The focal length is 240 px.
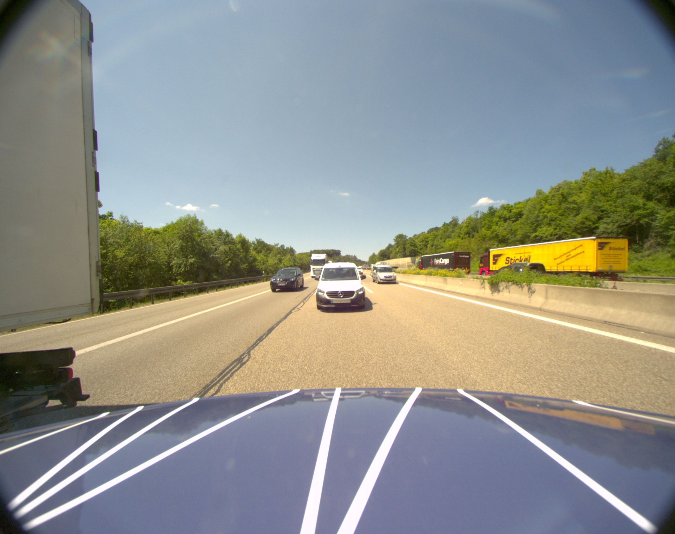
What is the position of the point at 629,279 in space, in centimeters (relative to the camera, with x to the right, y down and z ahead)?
(2270, 80, 1851)

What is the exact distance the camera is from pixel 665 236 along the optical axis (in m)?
25.7

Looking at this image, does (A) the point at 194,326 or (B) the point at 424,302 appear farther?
(B) the point at 424,302

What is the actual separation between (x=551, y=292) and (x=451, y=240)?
79376 millimetres

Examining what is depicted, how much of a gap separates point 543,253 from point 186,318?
3167cm

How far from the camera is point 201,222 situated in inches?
1230

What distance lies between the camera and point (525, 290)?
8.46m

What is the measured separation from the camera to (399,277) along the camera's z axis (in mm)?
26179

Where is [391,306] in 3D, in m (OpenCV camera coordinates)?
(2.20, 1.53, 9.82)

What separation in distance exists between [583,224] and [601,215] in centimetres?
272

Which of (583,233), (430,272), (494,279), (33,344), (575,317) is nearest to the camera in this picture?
(33,344)

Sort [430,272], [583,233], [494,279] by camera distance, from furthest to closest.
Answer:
1. [583,233]
2. [430,272]
3. [494,279]

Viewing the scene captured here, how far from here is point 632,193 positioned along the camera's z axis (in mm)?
30929

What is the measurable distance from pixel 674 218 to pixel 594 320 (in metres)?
34.5

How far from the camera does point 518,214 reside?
57647mm

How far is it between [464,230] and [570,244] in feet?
196

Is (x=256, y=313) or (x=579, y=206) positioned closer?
(x=256, y=313)

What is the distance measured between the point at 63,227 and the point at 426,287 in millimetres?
17985

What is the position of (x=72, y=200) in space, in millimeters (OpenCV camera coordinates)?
(-2278, -593, 2028)

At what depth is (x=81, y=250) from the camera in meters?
2.05

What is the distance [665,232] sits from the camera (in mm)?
24936

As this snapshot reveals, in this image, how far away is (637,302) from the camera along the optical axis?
529 centimetres

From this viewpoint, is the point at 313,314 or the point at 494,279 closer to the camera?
the point at 313,314
